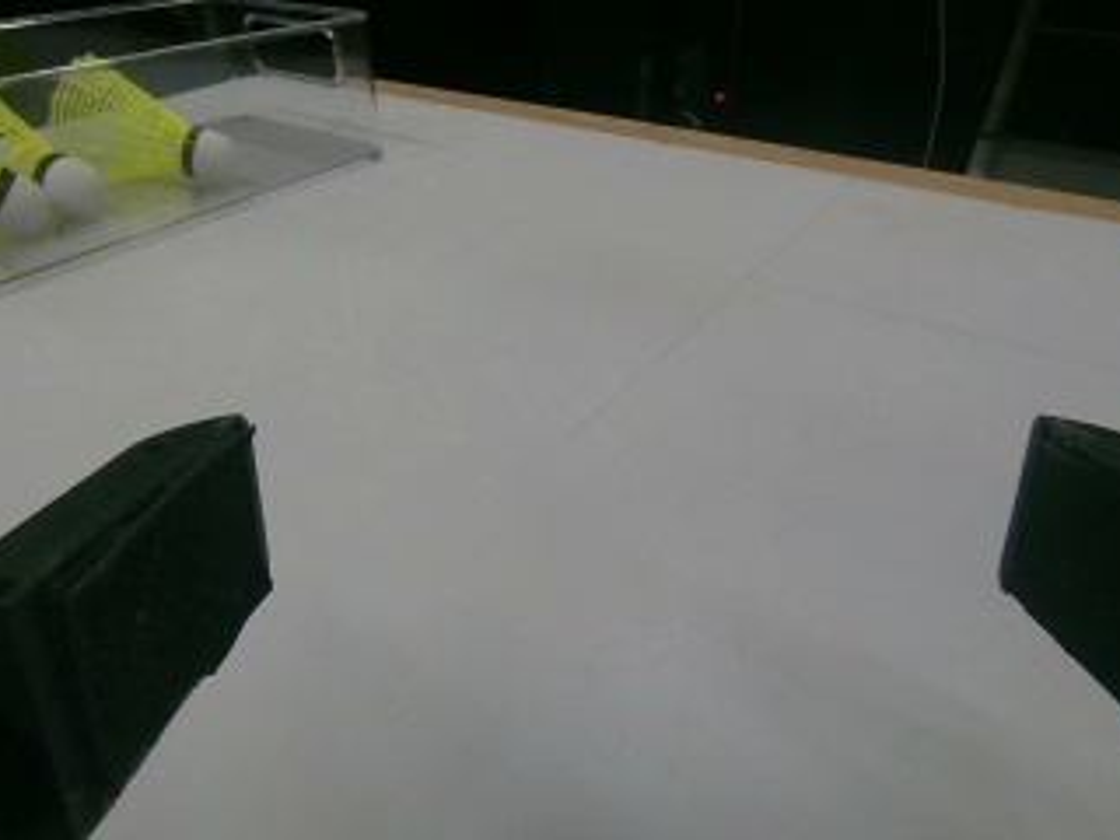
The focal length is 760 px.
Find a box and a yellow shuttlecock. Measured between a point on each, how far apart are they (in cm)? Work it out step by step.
Box: at (246, 68), depth ≈ 36.5 cm
Yellow shuttlecock: at (113, 127), depth ≈ 32.3 cm
Offset in the image plane ≈ 5.9 cm
Depth offset = 36.5 - 32.3 = 4.2 cm
Total distance = sqrt(offset in the image plane^2 + depth offset^2) = sqrt(5.9^2 + 4.2^2) = 7.2 cm
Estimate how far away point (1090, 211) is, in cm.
38.9
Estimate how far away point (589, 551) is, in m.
0.194
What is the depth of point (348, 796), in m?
0.143
